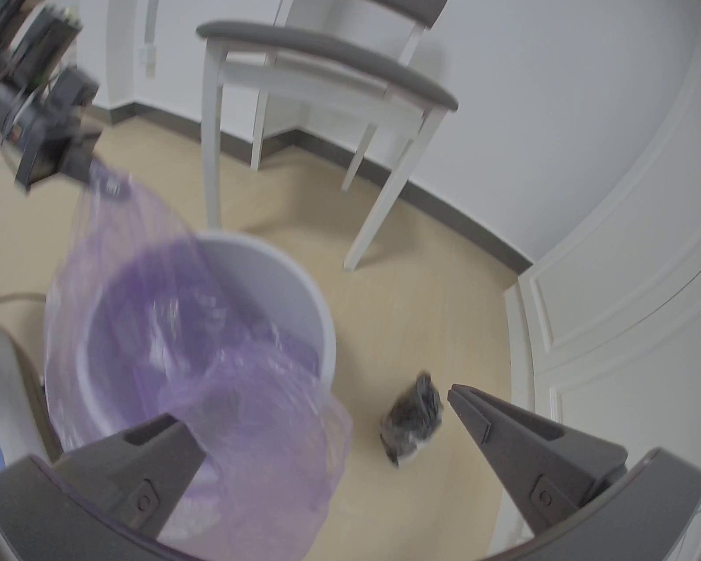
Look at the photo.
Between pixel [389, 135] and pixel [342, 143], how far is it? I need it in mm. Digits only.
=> 195
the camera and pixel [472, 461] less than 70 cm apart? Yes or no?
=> Yes.
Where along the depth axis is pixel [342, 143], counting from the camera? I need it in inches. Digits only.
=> 32.8
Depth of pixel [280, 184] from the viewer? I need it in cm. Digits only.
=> 70.2
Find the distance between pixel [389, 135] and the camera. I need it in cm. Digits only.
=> 76.6
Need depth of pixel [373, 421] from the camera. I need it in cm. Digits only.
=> 39.1
